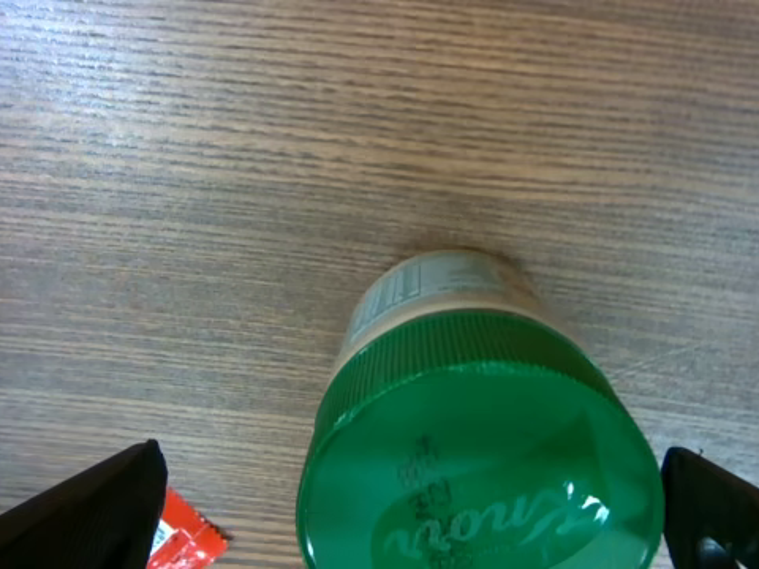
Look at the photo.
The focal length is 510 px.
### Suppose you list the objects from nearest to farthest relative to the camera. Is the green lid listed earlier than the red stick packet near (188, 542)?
yes

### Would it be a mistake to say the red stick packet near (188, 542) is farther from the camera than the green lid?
no

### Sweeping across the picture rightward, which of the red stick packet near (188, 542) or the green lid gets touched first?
the red stick packet

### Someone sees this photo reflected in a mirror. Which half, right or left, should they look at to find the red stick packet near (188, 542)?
right

